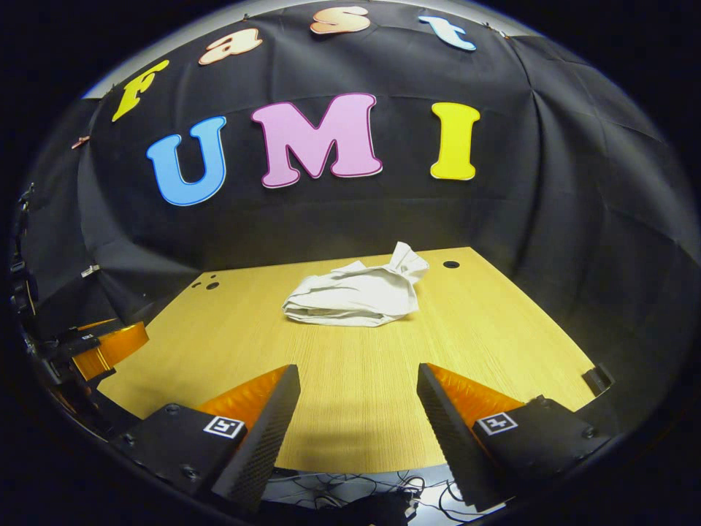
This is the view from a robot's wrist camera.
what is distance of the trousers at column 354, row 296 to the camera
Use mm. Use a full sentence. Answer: Along the camera's viewing axis, the trousers at column 354, row 296 is 540 mm out.
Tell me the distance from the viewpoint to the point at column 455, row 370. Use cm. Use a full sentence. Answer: The camera sees the point at column 455, row 370 at a depth of 34.6 cm.
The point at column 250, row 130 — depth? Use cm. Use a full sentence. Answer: In this image, the depth of the point at column 250, row 130 is roughly 54.3 cm.
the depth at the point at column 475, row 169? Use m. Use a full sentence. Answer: Relative to the camera, the point at column 475, row 169 sits at a depth of 0.653 m.
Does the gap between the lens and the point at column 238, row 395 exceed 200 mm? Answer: no
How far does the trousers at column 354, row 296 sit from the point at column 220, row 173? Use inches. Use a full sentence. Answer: In the real scene, the point at column 220, row 173 and the trousers at column 354, row 296 are separated by 23.3 in, point to point.
